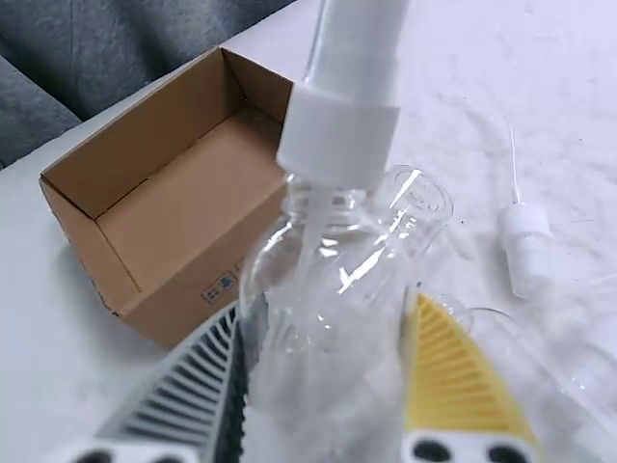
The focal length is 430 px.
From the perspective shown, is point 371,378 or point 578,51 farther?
point 578,51

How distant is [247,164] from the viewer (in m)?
0.368

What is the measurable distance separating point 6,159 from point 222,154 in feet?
0.915

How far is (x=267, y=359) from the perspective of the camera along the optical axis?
13.4 cm

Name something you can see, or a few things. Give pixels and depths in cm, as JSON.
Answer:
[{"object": "bottle", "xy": [347, 241], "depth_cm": 13.7}]

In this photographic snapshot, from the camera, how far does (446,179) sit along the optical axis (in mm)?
280

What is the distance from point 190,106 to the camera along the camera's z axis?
388 mm

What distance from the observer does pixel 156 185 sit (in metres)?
0.391

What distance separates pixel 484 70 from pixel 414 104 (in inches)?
2.32

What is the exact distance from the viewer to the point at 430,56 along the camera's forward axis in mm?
370

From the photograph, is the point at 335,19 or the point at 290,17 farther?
the point at 290,17

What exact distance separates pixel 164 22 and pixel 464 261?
0.400 metres

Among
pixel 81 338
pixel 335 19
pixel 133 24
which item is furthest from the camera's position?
pixel 133 24

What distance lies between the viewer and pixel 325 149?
0.392 ft

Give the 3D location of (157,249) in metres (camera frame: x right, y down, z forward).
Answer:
(-0.120, 0.013, 0.342)

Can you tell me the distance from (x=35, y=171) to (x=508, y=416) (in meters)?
0.514

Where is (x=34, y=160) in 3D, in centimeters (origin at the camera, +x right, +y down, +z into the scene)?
(-30.5, -8.0, 48.3)

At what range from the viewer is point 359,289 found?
136mm
